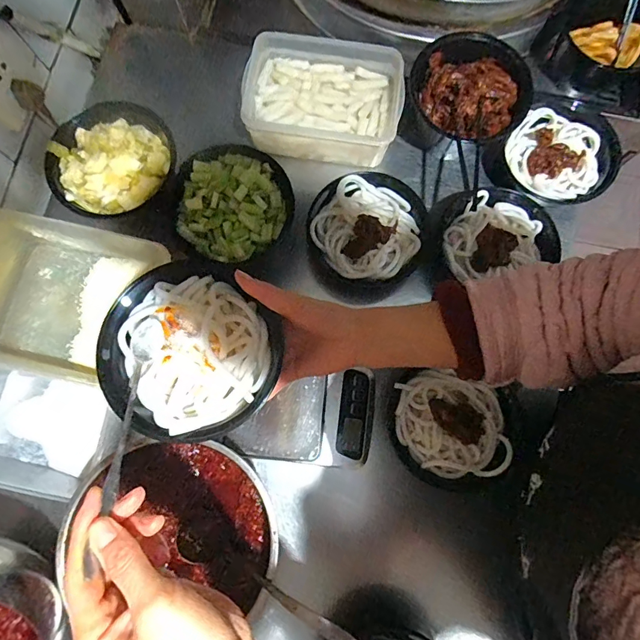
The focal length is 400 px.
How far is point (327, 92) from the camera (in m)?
0.57
